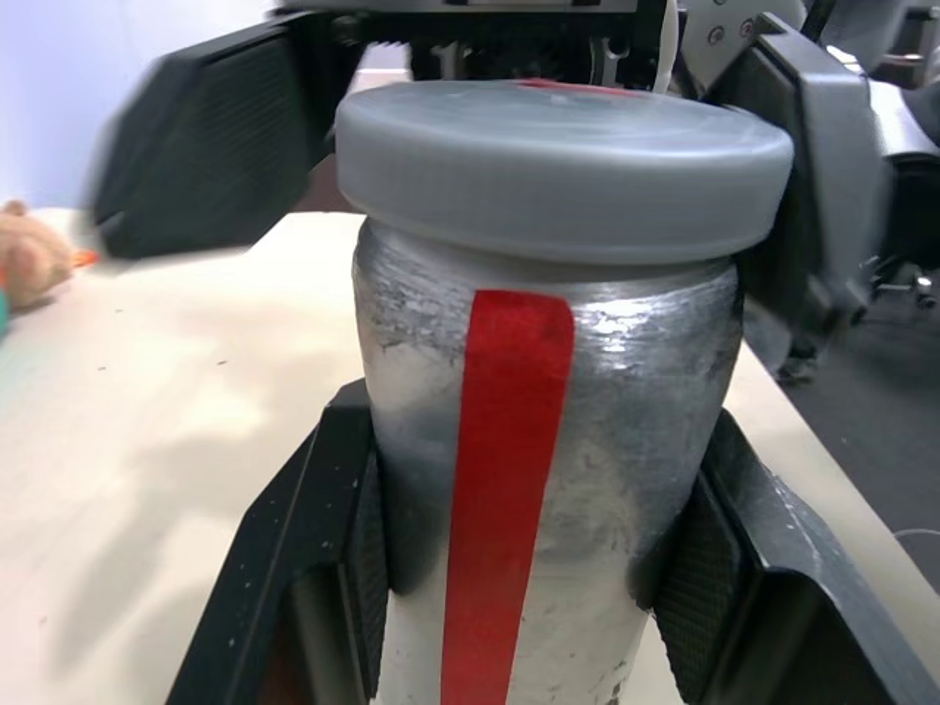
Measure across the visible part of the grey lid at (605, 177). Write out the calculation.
Actual size ≈ 4.6 cm
Opposite edges: (336, 151), (781, 194)
Size in the image = sqrt((781 - 336)^2 + (194 - 151)^2) = 447 px
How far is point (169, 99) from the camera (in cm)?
6.8
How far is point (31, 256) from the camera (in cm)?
42.7
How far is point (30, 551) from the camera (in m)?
0.27
